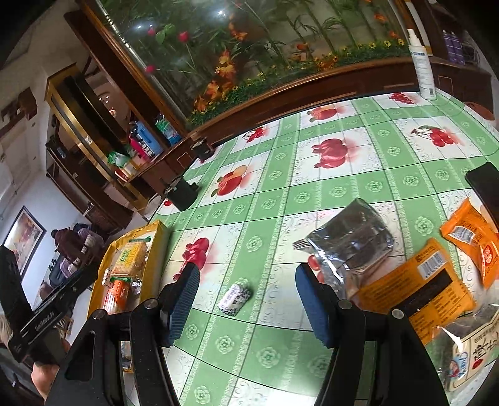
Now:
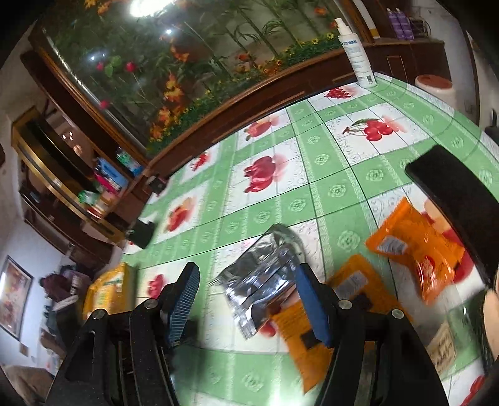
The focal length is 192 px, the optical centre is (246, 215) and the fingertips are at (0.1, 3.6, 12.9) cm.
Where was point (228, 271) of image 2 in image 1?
[317, 235]
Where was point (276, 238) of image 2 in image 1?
[364, 211]
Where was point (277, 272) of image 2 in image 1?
[371, 241]
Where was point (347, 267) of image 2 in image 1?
[430, 247]
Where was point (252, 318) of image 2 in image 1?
[345, 285]
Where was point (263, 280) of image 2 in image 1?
[359, 246]
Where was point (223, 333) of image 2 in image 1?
[290, 307]
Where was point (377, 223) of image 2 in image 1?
[446, 215]
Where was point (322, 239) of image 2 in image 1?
[400, 220]
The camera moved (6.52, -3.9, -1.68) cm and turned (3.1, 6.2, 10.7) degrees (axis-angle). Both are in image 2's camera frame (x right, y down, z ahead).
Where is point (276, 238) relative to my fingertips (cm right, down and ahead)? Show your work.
Match in image 1: (364, 211)
Lens distortion: too large to triangulate
Depth: about 17.1 cm
Right of the camera = (x - centre x) * depth / focal length = (276 - 246) * 17.1 / 192 = 2.7 cm
Down from the camera = (y - centre y) * depth / focal length = (238 - 215) * 17.1 / 192 = 2.0 cm
From the fingertips = (right, down, depth) - fingertips = (2.7, 2.0, 17.1) - (0.1, 3.6, 12.9) = (2.6, -1.6, 4.2) cm
Is that point where the fingertips would close? no
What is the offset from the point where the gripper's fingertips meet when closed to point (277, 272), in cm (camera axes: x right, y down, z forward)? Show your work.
Match in image 1: (371, 241)
Lens distortion: too large to triangulate
Depth: about 15.4 cm
Right of the camera: about 2.6 cm
Down from the camera: about 4.7 cm
From the fingertips = (right, down, depth) - fingertips = (2.6, 4.7, 15.4) - (0.1, 3.6, 12.9) = (2.5, 1.1, 2.5) cm
Is that point where the fingertips would close? no
